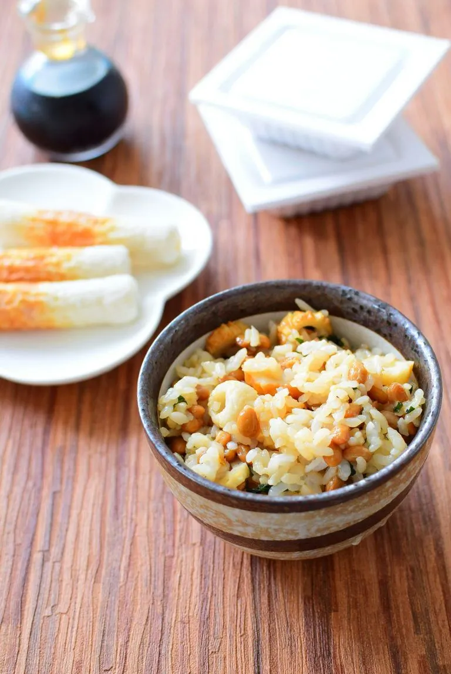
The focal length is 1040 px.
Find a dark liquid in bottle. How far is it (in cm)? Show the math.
Position in the image: (67, 107)
Edges: (13, 114), (125, 92)
Size in the image = sqrt((125 - 13)^2 + (114 - 92)^2) = 114 px
Actual size: about 6.8 cm
Distance = focal length * actual size / size in the image = 1040 * 6.8 / 114 = 62.0 cm
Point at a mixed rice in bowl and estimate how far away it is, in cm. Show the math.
Position in the image: (289, 407)
Edges: (158, 410), (423, 402)
Size in the image = sqrt((423 - 158)^2 + (410 - 402)^2) = 265 px
Actual size: about 10.5 cm
Distance = focal length * actual size / size in the image = 1040 * 10.5 / 265 = 41.2 cm
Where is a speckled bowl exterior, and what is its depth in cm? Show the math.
Position in the image: (292, 512)
Edges: (275, 283), (305, 558)
Size in the image = sqrt((305 - 275)^2 + (558 - 283)^2) = 277 px
Actual size: about 10.4 cm
Distance = focal length * actual size / size in the image = 1040 * 10.4 / 277 = 39.0 cm
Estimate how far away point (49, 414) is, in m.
0.502
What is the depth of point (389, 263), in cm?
55.6
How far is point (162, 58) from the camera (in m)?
0.728
